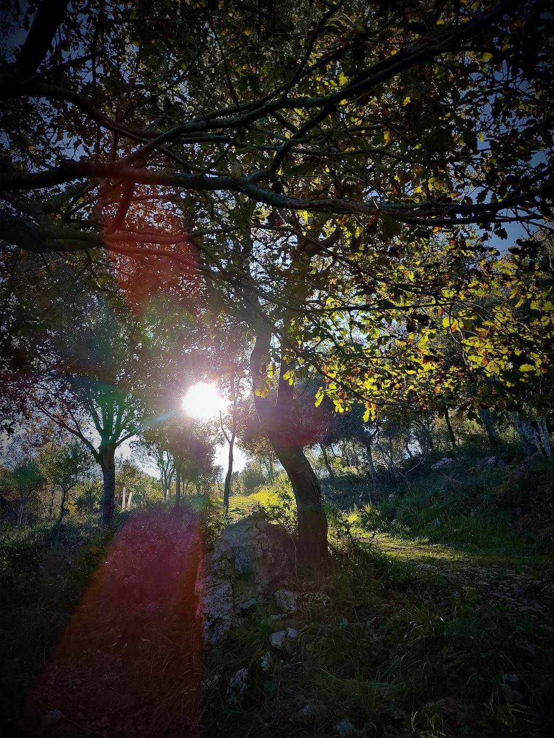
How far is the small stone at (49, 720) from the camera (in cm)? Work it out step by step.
Endpoints: (39, 727), (62, 713)
True span: about 27.1 cm
Span in the image = sqrt((62 - 39)^2 + (727 - 713)^2) = 27 px
Focal length: about 330 px
Depth = focal length * true span / span in the image = 330 * 27.1 / 27 = 331.2 cm
